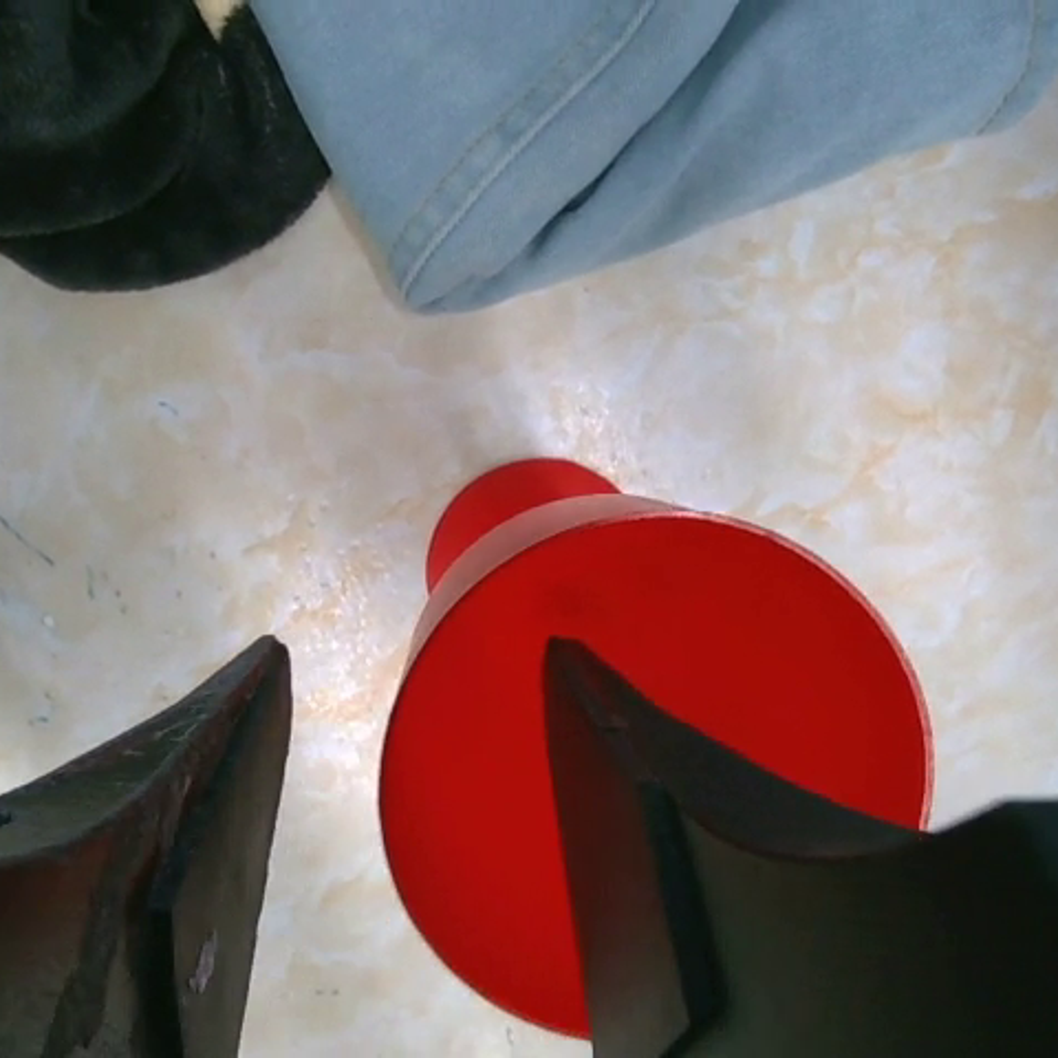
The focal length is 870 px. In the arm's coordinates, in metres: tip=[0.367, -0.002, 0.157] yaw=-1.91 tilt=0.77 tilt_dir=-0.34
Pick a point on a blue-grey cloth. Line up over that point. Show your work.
Blue-grey cloth: at (519, 144)
Going straight down, the gripper lands at: (421, 653)
Error right in the image ≈ 0.024 m
Error up in the image ≈ 0.116 m
Image right, in the arm's axes = (cos(yaw), sin(yaw)) = (cos(-1.91), sin(-1.91)) = (-0.333, -0.943)
Image up, in the arm's axes = (-sin(yaw), cos(yaw)) = (0.943, -0.333)
Move = error right × image right + error up × image up = 0.024 × (-0.333, -0.943) + 0.116 × (0.943, -0.333) = (0.101, -0.061) m
New position = tip + move = (0.367, -0.002) + (0.101, -0.061) = (0.468, -0.063) m
Distance to move = √(0.101² + (-0.061)²) = 0.118 m
Already lined up (within 0.02 m)? 0.118 ≥ 0.02, so no
